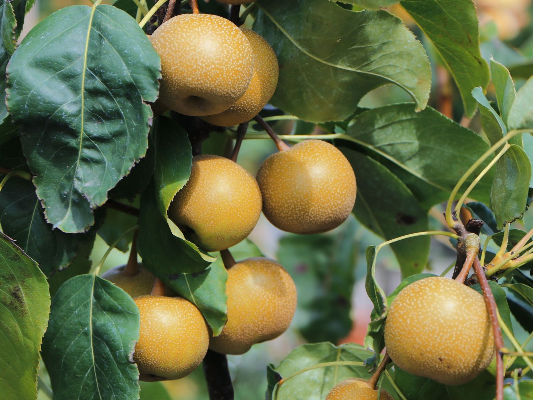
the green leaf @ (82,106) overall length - 0.12 m
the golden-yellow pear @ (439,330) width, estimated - 0.06 m
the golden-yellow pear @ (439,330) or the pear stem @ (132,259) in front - The golden-yellow pear
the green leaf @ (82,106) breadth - 0.08 m
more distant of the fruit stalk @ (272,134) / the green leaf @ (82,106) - The fruit stalk
